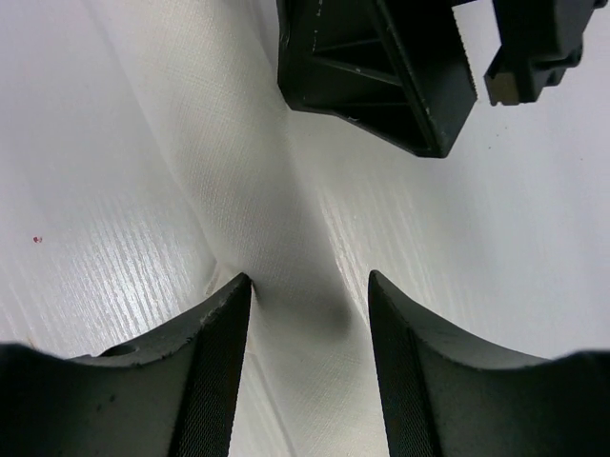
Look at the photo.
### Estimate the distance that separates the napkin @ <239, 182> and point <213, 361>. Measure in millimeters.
87 mm.

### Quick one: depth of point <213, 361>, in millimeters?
90 mm.

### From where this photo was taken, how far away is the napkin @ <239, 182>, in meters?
0.159 m.

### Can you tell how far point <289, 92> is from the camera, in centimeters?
14.0 cm.

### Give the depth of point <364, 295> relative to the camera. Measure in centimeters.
18.1 cm.

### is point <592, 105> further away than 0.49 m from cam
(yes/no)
No.

